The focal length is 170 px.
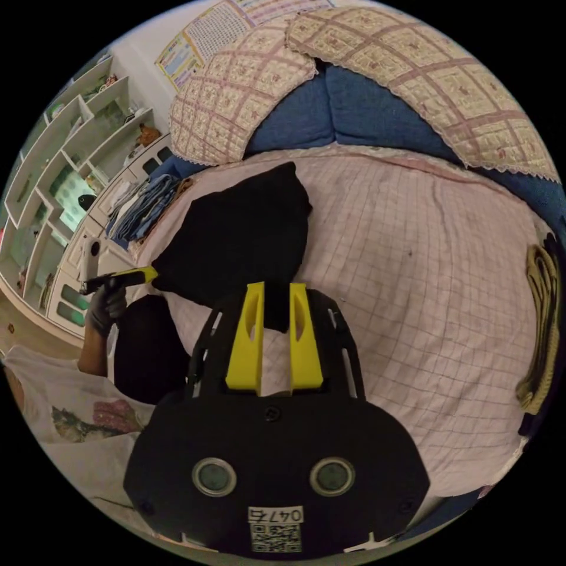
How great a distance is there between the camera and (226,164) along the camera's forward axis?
644 mm

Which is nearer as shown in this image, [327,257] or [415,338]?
[415,338]

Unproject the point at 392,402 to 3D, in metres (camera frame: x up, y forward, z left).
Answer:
(-0.119, 0.122, -0.111)

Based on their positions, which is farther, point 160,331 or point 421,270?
point 160,331

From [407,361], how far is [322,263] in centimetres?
16.3

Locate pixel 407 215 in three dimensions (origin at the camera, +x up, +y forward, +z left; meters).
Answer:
(0.114, 0.211, -0.201)

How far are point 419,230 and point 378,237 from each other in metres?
0.071

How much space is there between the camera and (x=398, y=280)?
180 mm

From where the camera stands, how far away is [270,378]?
182 millimetres

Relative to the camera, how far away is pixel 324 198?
0.952 feet

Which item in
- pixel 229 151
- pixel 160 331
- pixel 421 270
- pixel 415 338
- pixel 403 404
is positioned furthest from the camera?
pixel 229 151

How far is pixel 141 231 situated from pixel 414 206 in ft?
3.369

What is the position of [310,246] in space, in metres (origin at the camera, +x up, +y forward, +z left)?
(0.061, 0.248, -0.040)

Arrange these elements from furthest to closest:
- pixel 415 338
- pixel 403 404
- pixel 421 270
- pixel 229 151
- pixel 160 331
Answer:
pixel 229 151 > pixel 160 331 > pixel 421 270 > pixel 415 338 > pixel 403 404

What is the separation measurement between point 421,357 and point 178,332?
1.318 ft

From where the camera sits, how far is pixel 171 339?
0.287 metres

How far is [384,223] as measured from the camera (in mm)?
221

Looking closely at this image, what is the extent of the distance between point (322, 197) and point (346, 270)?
17.4cm

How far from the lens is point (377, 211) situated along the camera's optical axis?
235 millimetres

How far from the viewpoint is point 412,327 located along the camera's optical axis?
0.490 feet

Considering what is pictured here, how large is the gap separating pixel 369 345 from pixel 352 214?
0.672ft

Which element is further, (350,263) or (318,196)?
(318,196)

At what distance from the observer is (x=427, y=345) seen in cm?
13.4
